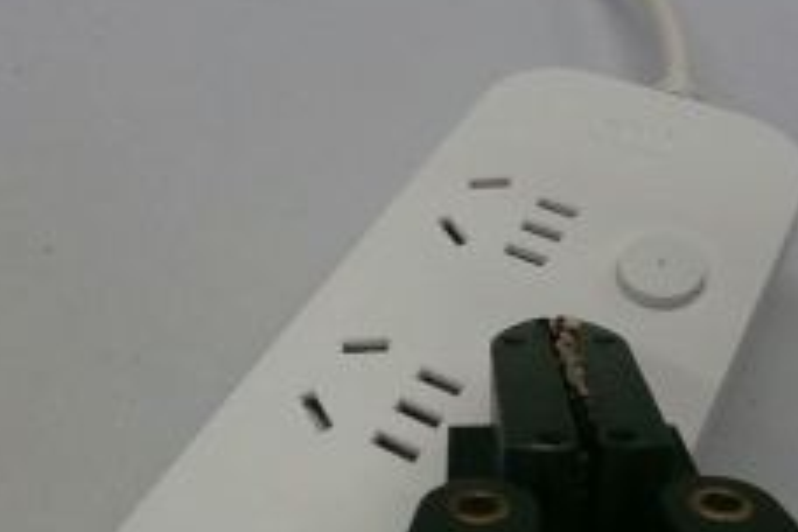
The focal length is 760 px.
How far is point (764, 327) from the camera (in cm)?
16.0
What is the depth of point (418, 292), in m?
0.129
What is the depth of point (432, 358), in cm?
12.1
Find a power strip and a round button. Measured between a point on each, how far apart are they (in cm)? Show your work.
Power strip: pixel (449, 281), depth ≈ 13.0 cm
Round button: pixel (659, 274), depth ≈ 12.6 cm
Offset in the image plane ≈ 3.5 cm
Depth offset = 13.0 - 12.6 = 0.4 cm
Total distance = √(offset in the image plane² + depth offset²) = √(3.5² + 0.4²) = 3.5 cm
